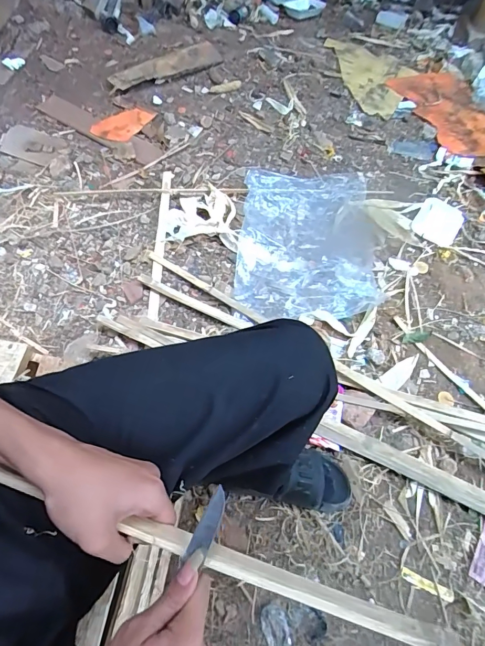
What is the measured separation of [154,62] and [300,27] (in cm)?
62.5

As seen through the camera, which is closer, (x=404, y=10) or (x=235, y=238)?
(x=235, y=238)

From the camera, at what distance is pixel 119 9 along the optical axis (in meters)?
1.579

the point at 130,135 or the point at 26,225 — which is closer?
the point at 26,225

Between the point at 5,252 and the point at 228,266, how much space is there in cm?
57.9

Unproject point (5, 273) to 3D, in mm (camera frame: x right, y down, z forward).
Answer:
(-598, -124, 997)

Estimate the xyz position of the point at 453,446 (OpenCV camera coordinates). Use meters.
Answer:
(0.432, 0.254, 0.811)

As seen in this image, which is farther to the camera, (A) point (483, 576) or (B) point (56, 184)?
(B) point (56, 184)

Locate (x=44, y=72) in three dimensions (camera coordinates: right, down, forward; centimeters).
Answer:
(-71.1, -90.3, 142.3)

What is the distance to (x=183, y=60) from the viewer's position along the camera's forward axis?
1.378 m

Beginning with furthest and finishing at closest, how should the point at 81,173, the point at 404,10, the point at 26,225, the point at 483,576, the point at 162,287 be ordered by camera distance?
the point at 404,10, the point at 81,173, the point at 26,225, the point at 162,287, the point at 483,576

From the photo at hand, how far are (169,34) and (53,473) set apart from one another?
1782 millimetres

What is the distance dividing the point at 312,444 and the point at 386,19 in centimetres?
185.9

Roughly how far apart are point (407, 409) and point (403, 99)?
44.80 inches

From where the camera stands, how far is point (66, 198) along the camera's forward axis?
112.8 cm

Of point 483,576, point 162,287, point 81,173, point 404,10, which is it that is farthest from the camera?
point 404,10

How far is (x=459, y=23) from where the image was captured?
5.129 feet

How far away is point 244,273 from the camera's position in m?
1.022

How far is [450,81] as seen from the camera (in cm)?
140.7

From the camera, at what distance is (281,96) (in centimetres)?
140.6

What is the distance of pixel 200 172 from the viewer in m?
1.219

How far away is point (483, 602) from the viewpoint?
68.7 centimetres

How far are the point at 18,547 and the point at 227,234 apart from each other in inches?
33.56
